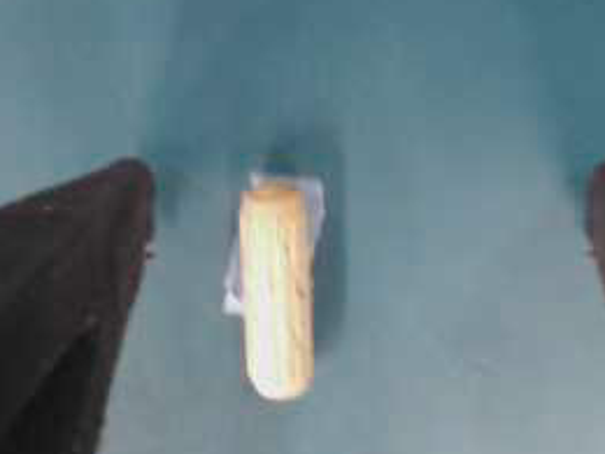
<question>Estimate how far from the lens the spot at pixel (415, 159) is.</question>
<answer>It's 6.4 in away.</answer>
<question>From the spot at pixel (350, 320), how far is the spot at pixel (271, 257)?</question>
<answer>~0.6 in</answer>
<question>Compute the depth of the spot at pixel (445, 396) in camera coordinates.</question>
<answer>Maybe 6.9 in.</answer>
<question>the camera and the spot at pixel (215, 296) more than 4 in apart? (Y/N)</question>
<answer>Y</answer>
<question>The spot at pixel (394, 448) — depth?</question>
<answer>Depth: 7.0 in.</answer>
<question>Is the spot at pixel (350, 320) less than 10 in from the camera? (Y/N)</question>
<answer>Y</answer>
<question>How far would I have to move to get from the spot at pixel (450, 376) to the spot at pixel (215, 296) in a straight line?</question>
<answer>I get 1.1 in.</answer>
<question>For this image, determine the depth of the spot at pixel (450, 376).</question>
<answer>The spot at pixel (450, 376) sits about 6.8 in away.</answer>
